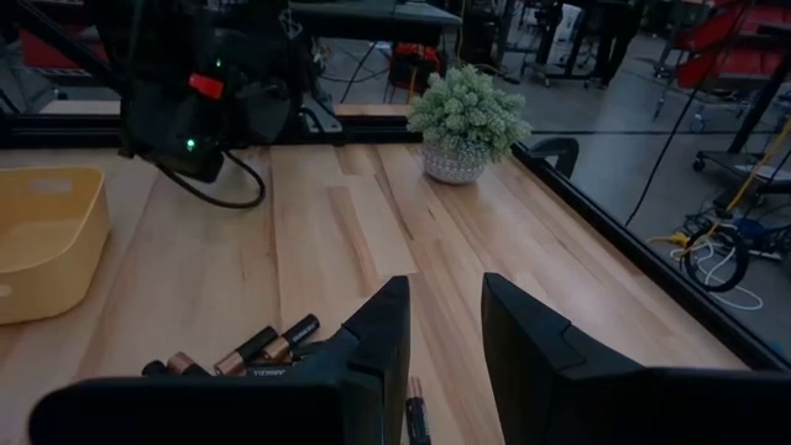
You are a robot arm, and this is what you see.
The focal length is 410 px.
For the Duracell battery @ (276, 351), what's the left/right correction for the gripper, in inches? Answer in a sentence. The arm's lateral step to align the jaws with the Duracell battery @ (276, 351) is 4.0 inches left.
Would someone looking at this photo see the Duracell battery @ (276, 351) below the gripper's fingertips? Yes.
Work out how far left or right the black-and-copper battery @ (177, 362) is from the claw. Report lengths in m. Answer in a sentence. The left/right displacement of the black-and-copper battery @ (177, 362) relative to the tool tip is 0.166 meters left.
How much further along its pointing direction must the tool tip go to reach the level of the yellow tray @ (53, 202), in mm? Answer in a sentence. Moving straight along its axis, the tool tip reaches the level of the yellow tray @ (53, 202) after 272 millimeters.
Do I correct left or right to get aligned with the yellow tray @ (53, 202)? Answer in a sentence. With the gripper as reference, the yellow tray @ (53, 202) sits to the left.
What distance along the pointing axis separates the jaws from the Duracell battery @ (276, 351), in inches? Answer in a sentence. Measured along the approach axis, the fingertips are short of the Duracell battery @ (276, 351) by 5.9 inches.
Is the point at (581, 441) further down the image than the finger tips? Yes.
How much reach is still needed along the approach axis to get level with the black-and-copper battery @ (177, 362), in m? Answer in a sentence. Along where the gripper points, the separation between its tips and the black-and-copper battery @ (177, 362) is 0.131 meters.
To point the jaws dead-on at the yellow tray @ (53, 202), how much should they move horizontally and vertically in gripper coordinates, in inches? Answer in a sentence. The in-plane displacement from the gripper axis to the yellow tray @ (53, 202) amounts to 13.6 inches left and 2.3 inches down.
